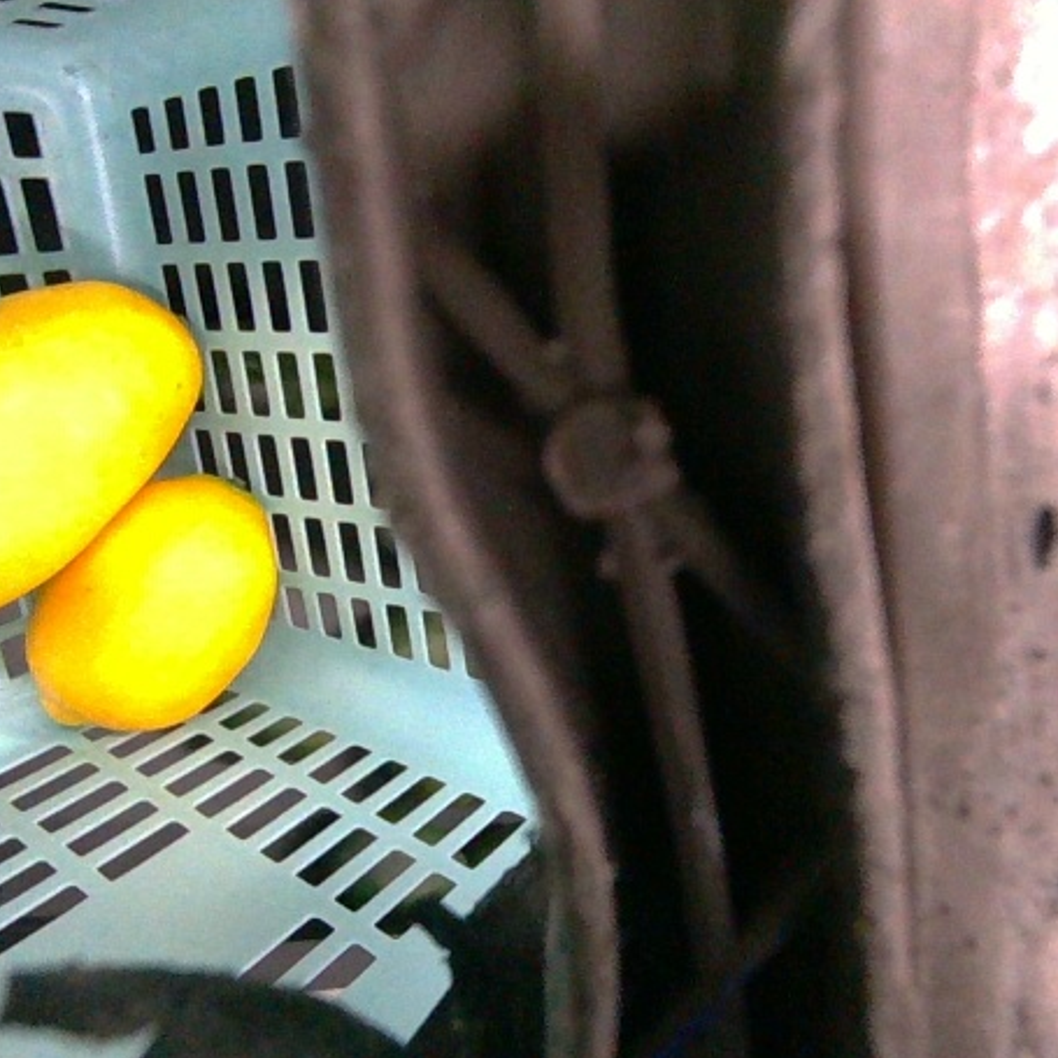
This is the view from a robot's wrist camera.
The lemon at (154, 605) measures 5.8 cm across.
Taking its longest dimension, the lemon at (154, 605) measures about 8.8 cm.
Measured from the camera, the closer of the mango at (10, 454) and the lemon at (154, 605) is the mango.
